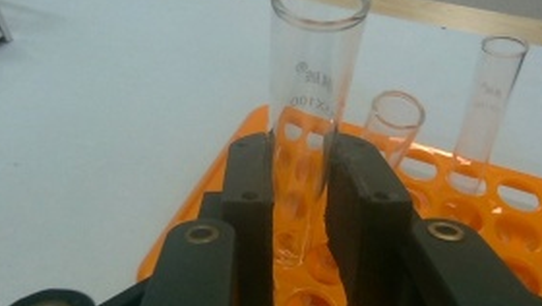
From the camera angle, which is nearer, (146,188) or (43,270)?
(43,270)

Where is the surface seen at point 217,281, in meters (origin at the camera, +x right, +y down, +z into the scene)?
(-0.008, 0.019, 0.061)

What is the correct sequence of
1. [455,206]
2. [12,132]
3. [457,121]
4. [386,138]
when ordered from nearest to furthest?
[386,138] < [455,206] < [12,132] < [457,121]

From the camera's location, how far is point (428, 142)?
0.918 feet

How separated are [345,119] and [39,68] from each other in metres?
0.237

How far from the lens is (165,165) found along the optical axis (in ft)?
0.846

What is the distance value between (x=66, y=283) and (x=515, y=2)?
2199mm

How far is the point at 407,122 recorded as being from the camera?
11.9 cm

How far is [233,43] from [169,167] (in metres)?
0.149

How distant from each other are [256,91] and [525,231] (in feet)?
0.651

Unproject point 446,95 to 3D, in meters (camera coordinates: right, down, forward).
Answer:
(0.131, -0.043, 0.318)

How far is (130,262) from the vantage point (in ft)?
0.685

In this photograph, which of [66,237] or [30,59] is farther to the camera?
[30,59]

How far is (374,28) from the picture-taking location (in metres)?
0.387

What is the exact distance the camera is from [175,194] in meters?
0.241

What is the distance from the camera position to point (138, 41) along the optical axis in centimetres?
36.0

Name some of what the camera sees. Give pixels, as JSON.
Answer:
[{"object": "glass tube", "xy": [314, 88]}]

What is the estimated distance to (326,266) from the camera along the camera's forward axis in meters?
0.157
